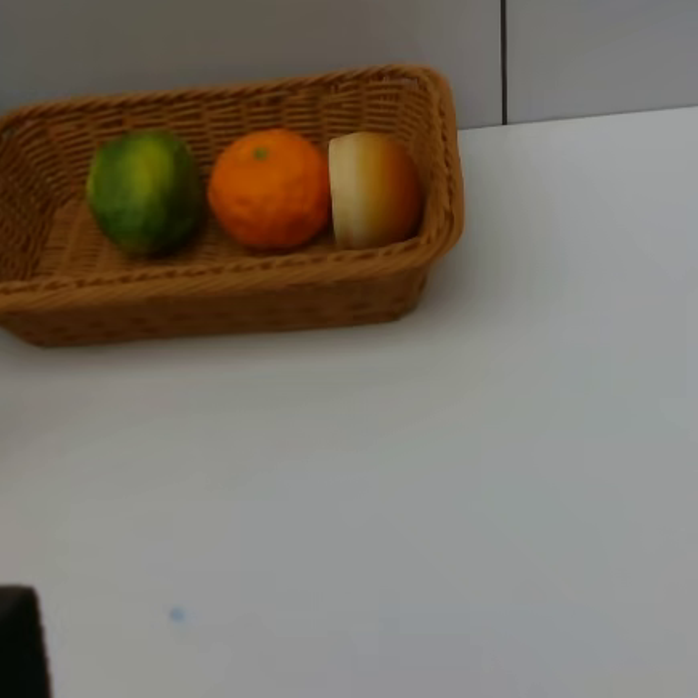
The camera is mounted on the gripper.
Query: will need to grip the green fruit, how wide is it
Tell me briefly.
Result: 5.9 centimetres
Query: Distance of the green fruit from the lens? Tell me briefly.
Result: The camera is 49.6 centimetres from the green fruit.
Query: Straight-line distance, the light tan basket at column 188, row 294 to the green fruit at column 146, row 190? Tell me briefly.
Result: It comes to 8.6 centimetres.
